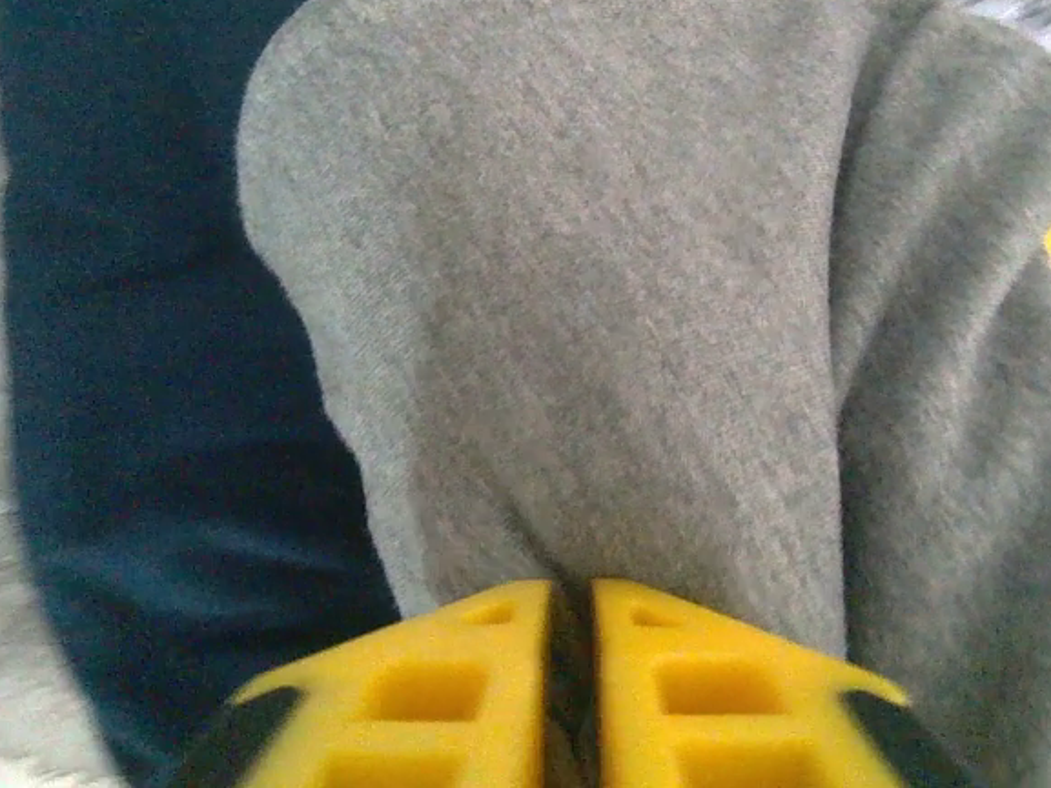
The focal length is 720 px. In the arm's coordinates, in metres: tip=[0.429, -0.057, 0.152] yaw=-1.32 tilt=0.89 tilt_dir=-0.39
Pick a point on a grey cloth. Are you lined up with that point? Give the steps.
Grey cloth: pixel (660, 279)
Where the gripper would land if it went straight down: (570, 621)
Gap right in the picture ≈ 0.005 m
Gap up in the picture ≈ 0.044 m
Picture right, in the arm's axes = (cos(yaw), sin(yaw)) = (cos(-1.32), sin(-1.32)) = (0.248, -0.969)
Picture up, in the arm's axes = (-sin(yaw), cos(yaw)) = (0.969, 0.248)
Move = gap right × picture right + gap up × picture up = 0.005 × (0.248, -0.969) + 0.044 × (0.969, 0.248) = (0.044, 0.006) m
Target = tip + move = (0.429, -0.057) + (0.044, 0.006) = (0.473, -0.051) m
Length of the move = √(0.044² + 0.006²) = 0.044 m
Lined up (within 0.02 m)? 0.044 ≥ 0.02, so no
